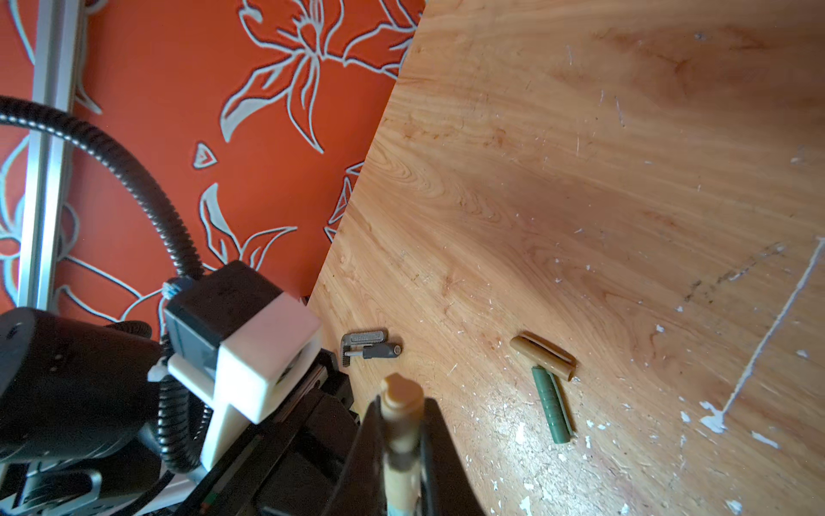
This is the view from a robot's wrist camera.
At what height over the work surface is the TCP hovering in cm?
~22.4 cm
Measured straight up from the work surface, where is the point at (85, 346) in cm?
~30.9 cm
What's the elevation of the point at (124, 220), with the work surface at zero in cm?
~33.5 cm
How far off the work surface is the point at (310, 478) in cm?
~22.2 cm
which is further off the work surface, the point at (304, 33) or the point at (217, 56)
the point at (217, 56)
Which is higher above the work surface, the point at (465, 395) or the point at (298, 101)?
the point at (298, 101)
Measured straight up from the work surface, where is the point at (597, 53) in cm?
~0.0 cm
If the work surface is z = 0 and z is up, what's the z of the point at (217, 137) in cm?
~24.1 cm
